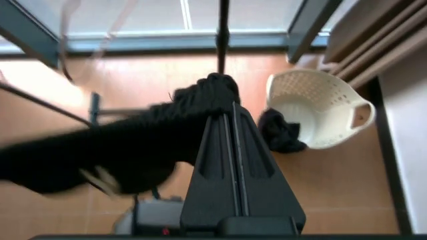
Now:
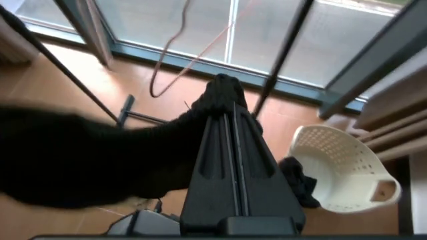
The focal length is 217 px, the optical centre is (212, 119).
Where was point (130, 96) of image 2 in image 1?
[94, 94]
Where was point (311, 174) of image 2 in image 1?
[294, 119]
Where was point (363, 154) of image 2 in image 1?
[336, 86]
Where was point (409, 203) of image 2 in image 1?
[385, 118]
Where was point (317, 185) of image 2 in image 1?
[301, 128]
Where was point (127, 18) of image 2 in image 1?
[59, 9]
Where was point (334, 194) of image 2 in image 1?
[318, 131]
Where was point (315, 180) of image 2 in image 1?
[298, 124]
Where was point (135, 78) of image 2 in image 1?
[93, 74]
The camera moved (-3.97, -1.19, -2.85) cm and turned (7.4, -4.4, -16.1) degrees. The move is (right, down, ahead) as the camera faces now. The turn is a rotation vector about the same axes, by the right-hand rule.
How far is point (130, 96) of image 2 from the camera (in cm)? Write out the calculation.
In image 1: (94, 94)
Lens distortion: small
With the camera's turn undone = (94, 94) rotated by (-7.4, 4.4, 16.1) degrees = (123, 94)
Parallax in x = 123 − 130 = -7 px, too small to triangulate
Estimated depth ≈ 145.2 cm
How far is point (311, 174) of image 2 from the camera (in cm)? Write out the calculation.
In image 1: (294, 119)
Lens distortion: small
With the camera's turn undone = (294, 119) rotated by (-7.4, 4.4, 16.1) degrees = (307, 174)
Parallax in x = 307 − 311 = -4 px, too small to triangulate
Estimated depth ≈ 130.2 cm
